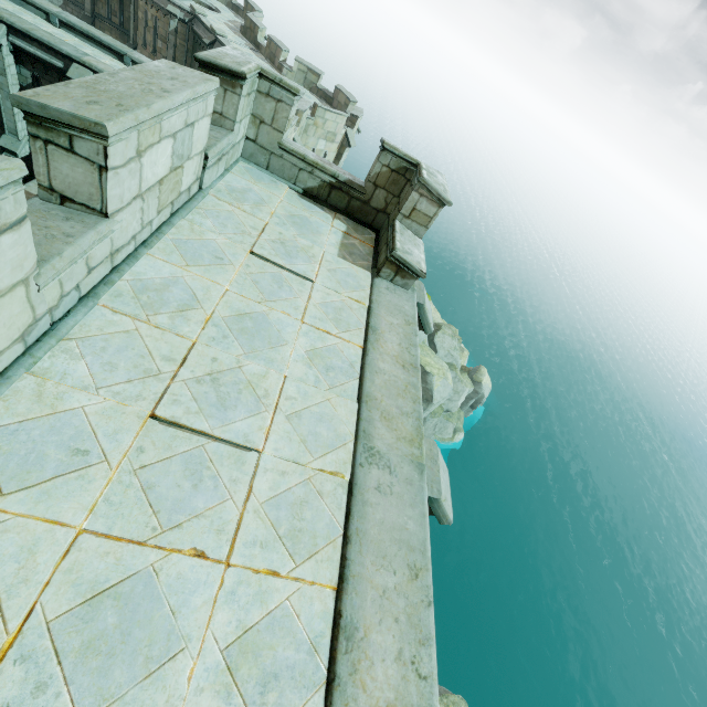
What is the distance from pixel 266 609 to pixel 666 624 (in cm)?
6259

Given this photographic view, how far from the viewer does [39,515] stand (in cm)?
212

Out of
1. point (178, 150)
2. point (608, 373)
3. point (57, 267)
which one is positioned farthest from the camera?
point (608, 373)

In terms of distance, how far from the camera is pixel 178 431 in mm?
2820

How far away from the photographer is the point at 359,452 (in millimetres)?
3389

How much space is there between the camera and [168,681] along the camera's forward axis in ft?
6.40

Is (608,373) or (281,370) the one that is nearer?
(281,370)

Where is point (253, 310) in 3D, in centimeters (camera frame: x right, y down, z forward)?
(-113, -48, 399)

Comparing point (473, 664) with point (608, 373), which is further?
point (608, 373)

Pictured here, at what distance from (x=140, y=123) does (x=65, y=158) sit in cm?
64

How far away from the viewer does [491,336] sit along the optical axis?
67375 millimetres

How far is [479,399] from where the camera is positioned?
36062mm

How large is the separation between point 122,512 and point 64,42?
2133cm

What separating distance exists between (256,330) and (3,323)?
1962mm

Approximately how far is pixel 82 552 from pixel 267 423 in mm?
1475

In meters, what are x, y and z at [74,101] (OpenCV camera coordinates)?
(-2.06, -1.86, 2.61)

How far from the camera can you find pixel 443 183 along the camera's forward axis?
6008 millimetres

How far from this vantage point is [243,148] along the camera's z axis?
5.93 meters

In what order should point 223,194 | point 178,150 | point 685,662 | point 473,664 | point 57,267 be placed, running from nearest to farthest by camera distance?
point 57,267 < point 178,150 < point 223,194 < point 473,664 < point 685,662

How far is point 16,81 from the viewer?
608 inches

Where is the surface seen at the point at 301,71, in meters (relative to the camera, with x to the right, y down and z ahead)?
(-4.03, -21.70, 27.17)

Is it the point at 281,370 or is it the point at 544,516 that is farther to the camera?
the point at 544,516

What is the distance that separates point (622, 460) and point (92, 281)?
284 feet
